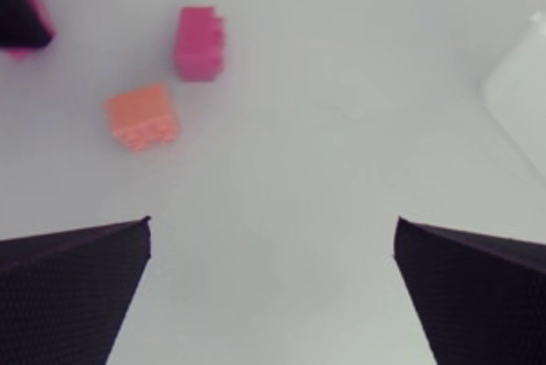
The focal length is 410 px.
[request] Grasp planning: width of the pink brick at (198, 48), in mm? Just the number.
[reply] 26
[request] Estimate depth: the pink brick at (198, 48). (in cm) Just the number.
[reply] 20.8
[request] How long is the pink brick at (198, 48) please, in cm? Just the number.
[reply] 4.0
